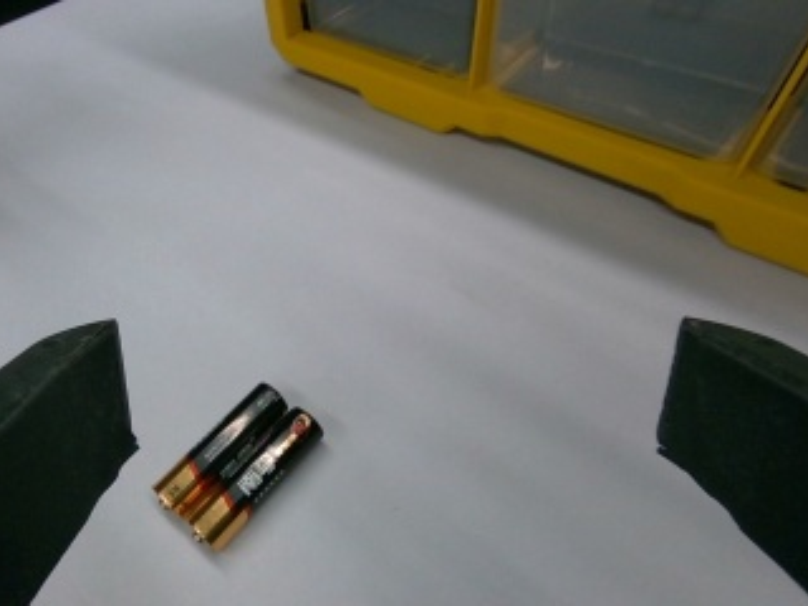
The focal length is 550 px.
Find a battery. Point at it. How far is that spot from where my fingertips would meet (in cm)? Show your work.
Where the fingertips would meet: at (385, 334), depth ≈ 11.2 cm
Battery: at (296, 430), depth ≈ 17.7 cm
Ahead = object depth − fingertip depth = 17.7 − 11.2 = 6.5 cm
Right of the fingertips ≈ -2.4 cm
Down from the fingertips ≈ 3.5 cm
Distance = √(ahead² + right² + down²) = √(6.5² + (-2.4)² + 3.5²) = 7.8 cm
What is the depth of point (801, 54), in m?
0.180
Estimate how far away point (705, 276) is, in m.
0.214
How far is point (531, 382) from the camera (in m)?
0.191
